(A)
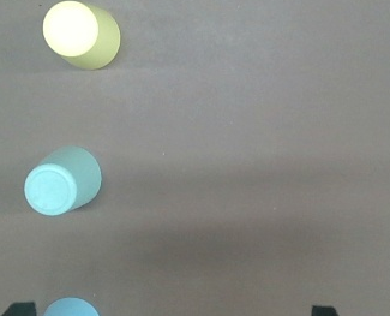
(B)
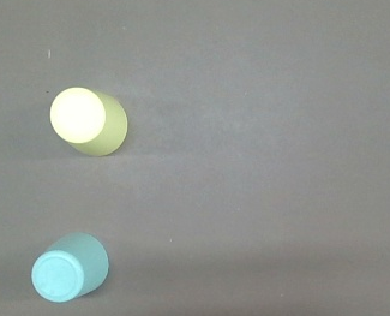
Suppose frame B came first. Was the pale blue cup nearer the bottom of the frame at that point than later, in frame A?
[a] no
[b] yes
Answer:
b
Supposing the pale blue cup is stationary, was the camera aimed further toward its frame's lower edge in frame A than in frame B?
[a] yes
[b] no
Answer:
a
